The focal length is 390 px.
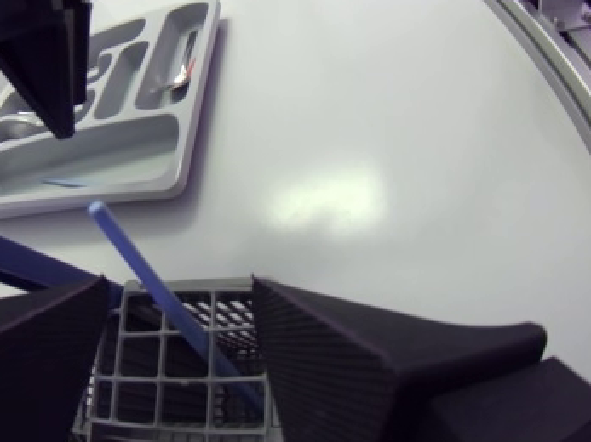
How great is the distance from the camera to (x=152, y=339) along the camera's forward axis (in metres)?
0.134

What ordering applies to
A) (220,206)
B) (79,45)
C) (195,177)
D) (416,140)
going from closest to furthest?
(79,45) < (416,140) < (220,206) < (195,177)

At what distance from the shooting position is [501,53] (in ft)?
0.949

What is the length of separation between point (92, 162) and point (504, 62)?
0.426 meters

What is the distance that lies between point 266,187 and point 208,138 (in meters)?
0.086

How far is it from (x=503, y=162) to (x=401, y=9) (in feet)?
0.663

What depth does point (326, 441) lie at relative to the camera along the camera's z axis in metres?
0.065

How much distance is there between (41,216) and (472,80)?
454 mm

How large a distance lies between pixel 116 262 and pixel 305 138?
0.627 ft

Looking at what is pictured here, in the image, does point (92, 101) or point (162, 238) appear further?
point (92, 101)

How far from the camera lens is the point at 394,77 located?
0.311 metres

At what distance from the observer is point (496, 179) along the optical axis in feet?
0.808

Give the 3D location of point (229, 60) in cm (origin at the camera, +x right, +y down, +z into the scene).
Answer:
(-6.6, -17.4, 38.8)

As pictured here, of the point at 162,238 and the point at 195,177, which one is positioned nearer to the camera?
the point at 162,238

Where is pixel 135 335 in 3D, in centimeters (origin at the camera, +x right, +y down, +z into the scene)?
(-5.7, 4.4, 13.0)

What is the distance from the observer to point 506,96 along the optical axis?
10.66 inches

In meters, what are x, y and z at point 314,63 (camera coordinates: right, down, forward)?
(0.023, -0.147, 0.347)

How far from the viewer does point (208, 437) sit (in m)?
0.106

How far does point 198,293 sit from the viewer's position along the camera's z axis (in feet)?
0.443

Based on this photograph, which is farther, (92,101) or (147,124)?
(92,101)

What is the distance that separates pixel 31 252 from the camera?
109 mm

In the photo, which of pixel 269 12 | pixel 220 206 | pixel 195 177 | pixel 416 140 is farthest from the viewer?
pixel 269 12

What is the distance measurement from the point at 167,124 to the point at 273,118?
0.319ft
